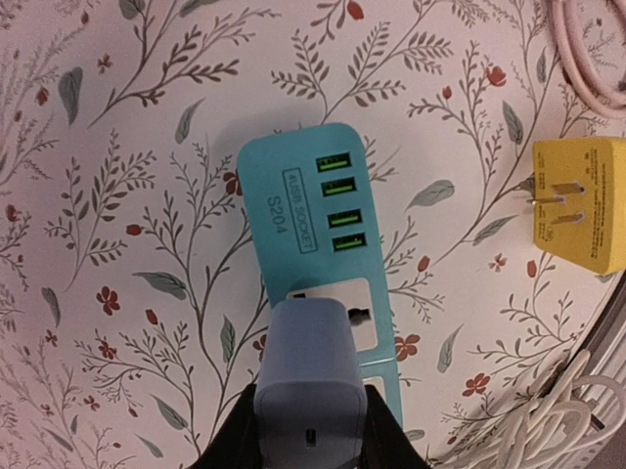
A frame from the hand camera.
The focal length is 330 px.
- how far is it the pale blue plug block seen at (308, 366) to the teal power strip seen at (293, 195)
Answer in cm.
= 6.8
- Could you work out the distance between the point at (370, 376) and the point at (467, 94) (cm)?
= 14.4
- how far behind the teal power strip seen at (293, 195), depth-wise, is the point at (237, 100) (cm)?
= 2.2
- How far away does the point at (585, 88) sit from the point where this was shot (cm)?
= 13.8
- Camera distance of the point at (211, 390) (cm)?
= 17.6
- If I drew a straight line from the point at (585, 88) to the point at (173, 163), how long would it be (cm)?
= 23.6
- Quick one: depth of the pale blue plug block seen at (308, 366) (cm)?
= 7.5
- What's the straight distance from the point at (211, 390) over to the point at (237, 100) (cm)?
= 16.0
